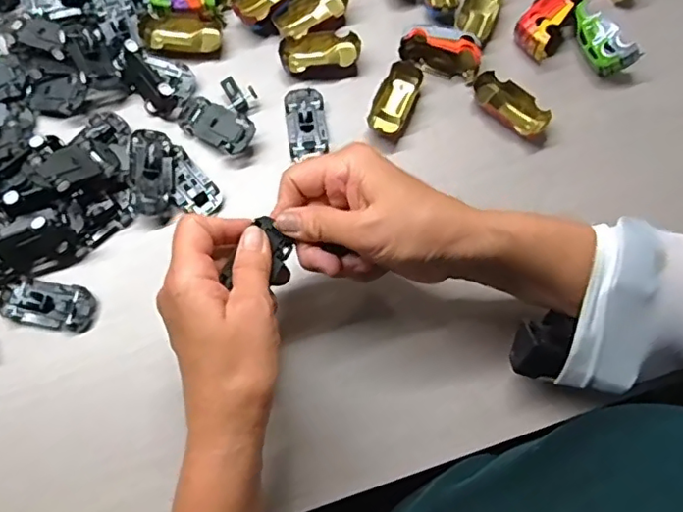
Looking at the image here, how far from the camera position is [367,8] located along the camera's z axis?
491 millimetres

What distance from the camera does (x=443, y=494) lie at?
11.96 inches

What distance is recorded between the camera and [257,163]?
17.74 inches

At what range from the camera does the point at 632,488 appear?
0.765ft

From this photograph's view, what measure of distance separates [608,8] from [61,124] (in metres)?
0.46

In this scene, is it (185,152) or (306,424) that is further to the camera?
(185,152)

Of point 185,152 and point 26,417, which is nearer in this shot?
point 26,417

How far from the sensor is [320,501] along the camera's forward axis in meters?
0.37

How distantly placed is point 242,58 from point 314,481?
33.3 cm

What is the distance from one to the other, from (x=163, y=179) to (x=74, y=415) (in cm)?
17.7

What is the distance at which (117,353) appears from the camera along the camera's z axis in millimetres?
405

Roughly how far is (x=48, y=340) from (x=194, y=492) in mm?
180

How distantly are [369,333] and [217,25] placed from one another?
0.920 ft

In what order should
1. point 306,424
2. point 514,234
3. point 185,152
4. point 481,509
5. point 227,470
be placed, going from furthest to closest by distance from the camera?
point 185,152, point 306,424, point 514,234, point 227,470, point 481,509

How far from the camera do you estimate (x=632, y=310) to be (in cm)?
33.3

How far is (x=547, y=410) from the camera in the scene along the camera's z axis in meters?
0.38

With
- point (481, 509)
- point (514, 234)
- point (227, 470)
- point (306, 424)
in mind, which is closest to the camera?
point (481, 509)

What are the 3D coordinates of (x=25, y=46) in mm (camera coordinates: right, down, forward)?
(-246, -163, 447)

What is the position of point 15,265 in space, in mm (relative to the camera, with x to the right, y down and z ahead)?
(-229, 7, 404)

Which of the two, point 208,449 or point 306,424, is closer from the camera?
point 208,449

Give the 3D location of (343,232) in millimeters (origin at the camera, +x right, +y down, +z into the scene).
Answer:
(1, -13, 326)

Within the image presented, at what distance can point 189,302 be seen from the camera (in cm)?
30.1

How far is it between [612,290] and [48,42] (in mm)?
438
